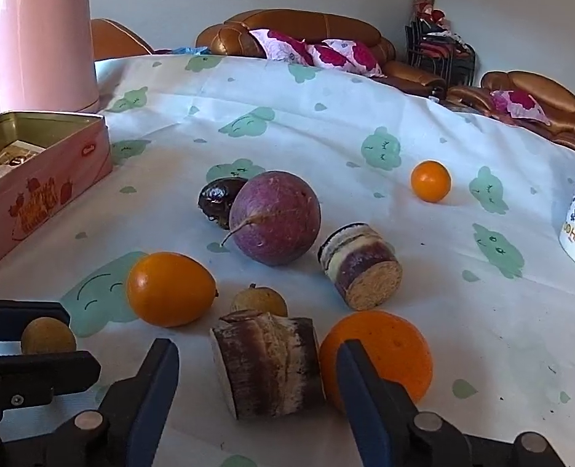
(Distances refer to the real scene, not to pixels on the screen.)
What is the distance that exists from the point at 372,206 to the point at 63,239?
0.223m

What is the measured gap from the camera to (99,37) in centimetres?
118.1

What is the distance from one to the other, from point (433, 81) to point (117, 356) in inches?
144.29

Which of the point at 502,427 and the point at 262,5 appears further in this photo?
the point at 262,5

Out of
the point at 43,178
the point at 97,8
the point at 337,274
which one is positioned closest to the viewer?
the point at 337,274

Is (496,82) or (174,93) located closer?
(174,93)

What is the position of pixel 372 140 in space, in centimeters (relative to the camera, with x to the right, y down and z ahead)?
(9.3, -10.0, 39.3)

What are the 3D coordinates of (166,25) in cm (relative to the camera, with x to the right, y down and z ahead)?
(-83.5, -151.1, 232.0)

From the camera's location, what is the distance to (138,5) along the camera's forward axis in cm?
210.9

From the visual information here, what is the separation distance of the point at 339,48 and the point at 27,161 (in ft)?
9.815

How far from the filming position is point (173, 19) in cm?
233.1

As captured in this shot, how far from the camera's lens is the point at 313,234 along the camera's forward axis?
0.204 m

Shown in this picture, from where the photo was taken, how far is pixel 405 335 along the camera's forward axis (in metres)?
0.139

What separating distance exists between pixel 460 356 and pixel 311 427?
0.089 meters

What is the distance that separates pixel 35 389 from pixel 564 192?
468 mm

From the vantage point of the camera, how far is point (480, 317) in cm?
19.8

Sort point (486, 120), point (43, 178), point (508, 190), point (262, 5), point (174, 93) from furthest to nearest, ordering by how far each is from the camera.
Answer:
point (262, 5)
point (174, 93)
point (486, 120)
point (508, 190)
point (43, 178)

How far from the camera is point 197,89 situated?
17.14 inches

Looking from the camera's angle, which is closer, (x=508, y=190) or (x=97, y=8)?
(x=508, y=190)

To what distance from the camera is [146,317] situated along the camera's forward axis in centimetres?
16.0

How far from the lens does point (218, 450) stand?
123mm

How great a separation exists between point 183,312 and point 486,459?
13.4cm

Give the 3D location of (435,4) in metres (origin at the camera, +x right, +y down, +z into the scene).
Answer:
(1.841, -2.773, 3.722)
